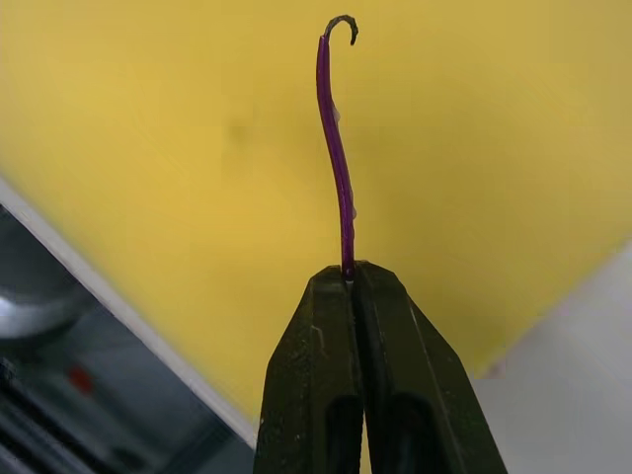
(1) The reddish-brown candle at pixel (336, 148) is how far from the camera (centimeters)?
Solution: 8.5 cm.
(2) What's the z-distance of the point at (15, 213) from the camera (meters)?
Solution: 0.143 m.
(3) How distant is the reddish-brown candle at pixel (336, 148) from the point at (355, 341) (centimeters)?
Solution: 4.2 cm.
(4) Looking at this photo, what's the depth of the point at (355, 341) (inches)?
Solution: 2.7 in.
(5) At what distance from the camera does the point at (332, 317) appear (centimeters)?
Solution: 7.2 cm.
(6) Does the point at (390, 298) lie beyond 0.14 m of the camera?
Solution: No.
